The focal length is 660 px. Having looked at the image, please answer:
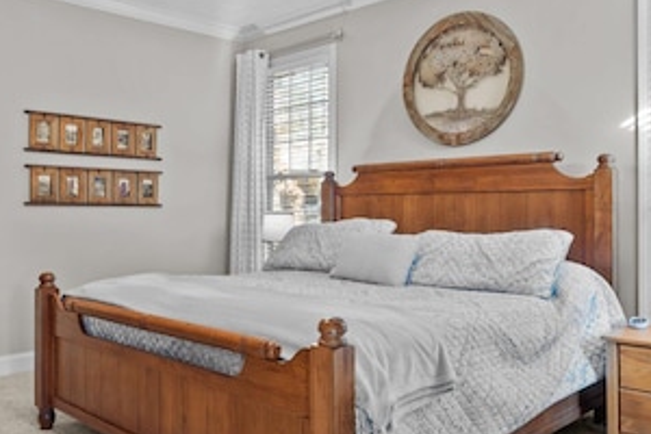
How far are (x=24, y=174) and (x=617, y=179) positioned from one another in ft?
11.9

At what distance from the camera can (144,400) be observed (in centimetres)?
256

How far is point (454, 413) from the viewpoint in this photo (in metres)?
2.31

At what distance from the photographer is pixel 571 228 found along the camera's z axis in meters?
3.65

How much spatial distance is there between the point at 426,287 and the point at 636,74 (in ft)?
5.03

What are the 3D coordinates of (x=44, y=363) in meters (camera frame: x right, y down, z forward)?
(-1.38, 0.72, 3.13)

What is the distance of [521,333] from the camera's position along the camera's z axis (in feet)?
8.85

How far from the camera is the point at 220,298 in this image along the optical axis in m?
2.66

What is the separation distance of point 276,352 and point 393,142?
2.79 metres

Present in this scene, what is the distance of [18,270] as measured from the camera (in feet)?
14.1

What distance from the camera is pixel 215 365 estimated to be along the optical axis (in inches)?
88.3

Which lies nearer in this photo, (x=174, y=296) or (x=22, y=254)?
(x=174, y=296)

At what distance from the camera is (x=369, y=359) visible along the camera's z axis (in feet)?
6.57

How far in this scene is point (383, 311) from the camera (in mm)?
2463

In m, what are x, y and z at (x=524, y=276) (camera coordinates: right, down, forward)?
(0.91, 0.28, 3.14)

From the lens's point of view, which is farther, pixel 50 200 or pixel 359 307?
pixel 50 200

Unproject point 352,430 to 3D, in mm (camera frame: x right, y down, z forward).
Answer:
(70, 607, 1891)

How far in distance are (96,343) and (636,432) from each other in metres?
2.35

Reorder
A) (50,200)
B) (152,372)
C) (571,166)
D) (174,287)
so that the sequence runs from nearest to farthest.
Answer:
(152,372), (174,287), (571,166), (50,200)

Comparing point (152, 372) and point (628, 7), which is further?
point (628, 7)

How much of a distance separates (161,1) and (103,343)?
2.99 metres

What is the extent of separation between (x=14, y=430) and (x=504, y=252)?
8.32 ft

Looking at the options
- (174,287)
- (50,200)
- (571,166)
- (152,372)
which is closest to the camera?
(152,372)
